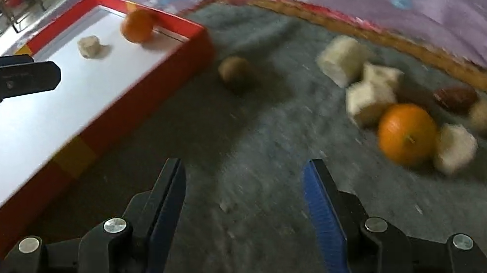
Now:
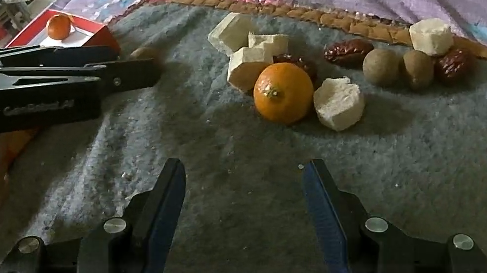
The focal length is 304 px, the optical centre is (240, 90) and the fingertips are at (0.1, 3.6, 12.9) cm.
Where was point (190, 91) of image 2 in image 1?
[296, 116]
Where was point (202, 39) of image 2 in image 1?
[300, 56]
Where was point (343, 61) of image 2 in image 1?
[451, 106]
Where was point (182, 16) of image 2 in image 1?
[273, 26]
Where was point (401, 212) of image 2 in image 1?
out of view
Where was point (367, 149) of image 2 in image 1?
[471, 194]
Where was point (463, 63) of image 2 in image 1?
out of view
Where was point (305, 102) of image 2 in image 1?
[429, 148]
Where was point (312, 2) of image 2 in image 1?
[415, 36]
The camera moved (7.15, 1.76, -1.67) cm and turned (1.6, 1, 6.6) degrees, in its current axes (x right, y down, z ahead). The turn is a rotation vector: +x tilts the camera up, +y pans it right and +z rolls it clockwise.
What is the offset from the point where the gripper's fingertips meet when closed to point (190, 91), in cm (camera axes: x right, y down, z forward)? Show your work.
Same point in image 1: (296, 116)
Lens distortion: small
Corrected for the turn = (296, 116) rotated by (-1.6, -1, -6.6) degrees = (294, 118)
Shift in x = 294 - 190 = 104 px
Pixels from centre = 294 - 240 = 54 px
Depth = (focal length * move right - pixels from centre * move ahead) / shift = (304 * 7.15 - 54 * (-1.67)) / 104 = (2173.6 - (-90.18)) / 104 = 2263.78 / 104 = 21.8 cm
Right of the camera = (x - centre x) * depth / focal length = (190 - 240) * 21.8 / 304 = -3.6 cm
Down from the camera = (y - centre y) * depth / focal length = (91 - 90) * 21.8 / 304 = 0.1 cm
Offset = (right, down, depth) - fingertips = (-3.6, 0.1, 21.8) - (0.1, 3.6, 12.9) = (-3.7, -3.5, 8.9) cm
If I closed now, would that point be between the fingertips? no
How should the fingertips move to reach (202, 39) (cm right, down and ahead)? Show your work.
Same point in image 1: (300, 56)
Lens distortion: small
Corrected for the turn = (300, 56) rotated by (-1.6, -1, -6.6) degrees = (291, 58)
Shift in x = 291 - 202 = 89 px
Pixels from centre = 291 - 240 = 51 px
Depth = (focal length * move right - pixels from centre * move ahead) / shift = (304 * 7.15 - 51 * (-1.67)) / 89 = (2173.6 - (-85.17)) / 89 = 2258.77 / 89 = 25.4 cm
Right of the camera = (x - centre x) * depth / focal length = (202 - 240) * 25.4 / 304 = -3.2 cm
Down from the camera = (y - centre y) * depth / focal length = (39 - 90) * 25.4 / 304 = -4.3 cm
Offset = (right, down, depth) - fingertips = (-3.2, -4.3, 25.4) - (0.1, 3.6, 12.9) = (-3.3, -7.9, 12.5) cm
If I closed now, would that point be between the fingertips? no
